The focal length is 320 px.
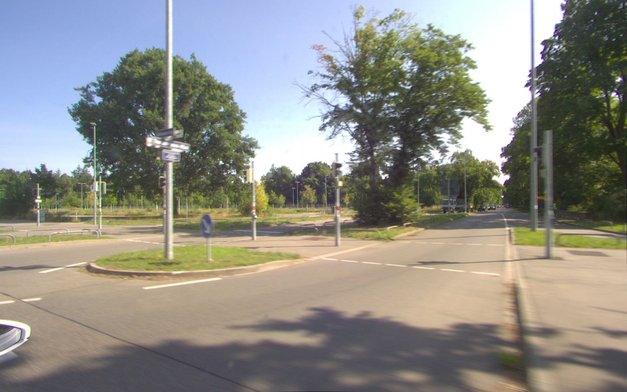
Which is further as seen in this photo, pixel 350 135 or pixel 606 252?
pixel 350 135

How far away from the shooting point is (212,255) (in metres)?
8.92

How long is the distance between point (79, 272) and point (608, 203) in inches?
1405

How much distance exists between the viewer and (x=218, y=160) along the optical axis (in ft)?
132

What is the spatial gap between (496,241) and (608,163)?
2843cm

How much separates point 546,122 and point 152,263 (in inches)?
1425

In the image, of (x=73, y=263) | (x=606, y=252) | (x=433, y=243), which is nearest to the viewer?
(x=73, y=263)

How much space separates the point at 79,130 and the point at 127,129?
317 inches

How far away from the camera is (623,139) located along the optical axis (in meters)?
25.6

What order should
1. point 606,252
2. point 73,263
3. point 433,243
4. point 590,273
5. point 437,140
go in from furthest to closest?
point 437,140 > point 433,243 > point 606,252 > point 73,263 > point 590,273

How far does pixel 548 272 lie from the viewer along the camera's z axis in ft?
23.5

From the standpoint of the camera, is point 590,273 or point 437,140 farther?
point 437,140

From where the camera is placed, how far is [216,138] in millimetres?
38976

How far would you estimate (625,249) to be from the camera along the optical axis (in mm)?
10775

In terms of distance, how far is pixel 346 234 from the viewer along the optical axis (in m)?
16.5

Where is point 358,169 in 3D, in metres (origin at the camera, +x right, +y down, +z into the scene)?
(2.88, -2.03, 20.61)

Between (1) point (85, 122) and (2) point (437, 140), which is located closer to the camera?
(2) point (437, 140)

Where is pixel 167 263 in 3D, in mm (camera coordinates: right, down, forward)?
(-3479, 1408, 7588)

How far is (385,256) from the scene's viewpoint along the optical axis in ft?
32.4

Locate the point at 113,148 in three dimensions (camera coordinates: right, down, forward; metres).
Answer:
(-20.46, -5.22, 32.75)

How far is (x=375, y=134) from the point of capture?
75.0ft

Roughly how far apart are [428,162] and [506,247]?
11.9 metres

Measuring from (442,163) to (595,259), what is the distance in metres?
15.5
